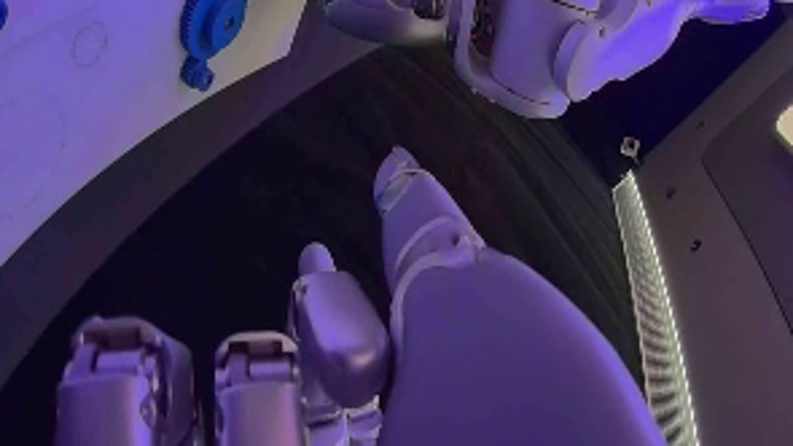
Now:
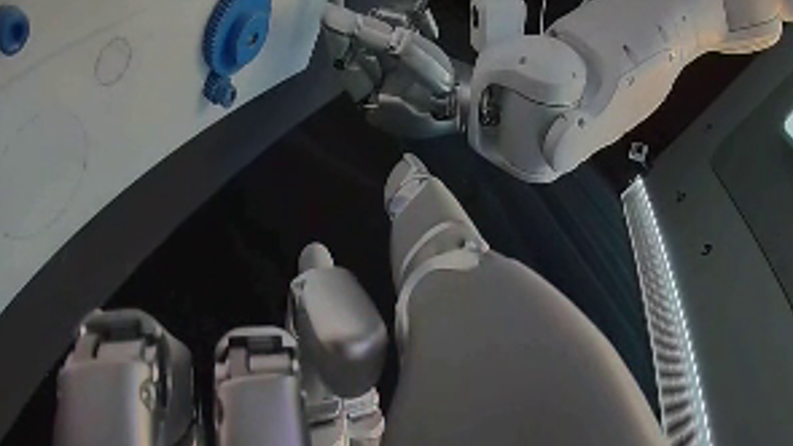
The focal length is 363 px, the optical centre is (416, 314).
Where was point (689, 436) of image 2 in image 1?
[676, 431]
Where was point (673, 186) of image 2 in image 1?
[663, 183]
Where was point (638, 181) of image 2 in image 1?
[630, 177]
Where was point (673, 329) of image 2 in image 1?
[662, 326]
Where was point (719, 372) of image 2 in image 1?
[706, 366]
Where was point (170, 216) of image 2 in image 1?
[150, 198]
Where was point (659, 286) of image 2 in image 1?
[649, 281]
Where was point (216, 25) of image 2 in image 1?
[192, 9]
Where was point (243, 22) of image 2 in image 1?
[219, 7]
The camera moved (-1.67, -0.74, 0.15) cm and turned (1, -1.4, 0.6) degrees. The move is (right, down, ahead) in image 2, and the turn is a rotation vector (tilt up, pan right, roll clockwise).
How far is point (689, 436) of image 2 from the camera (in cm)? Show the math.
In image 1: (676, 431)
Lens distortion: too large to triangulate
Estimated depth ≈ 132.2 cm
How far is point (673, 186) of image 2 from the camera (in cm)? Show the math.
In image 1: (663, 183)
Lens distortion: too large to triangulate
Estimated depth ≈ 220.0 cm
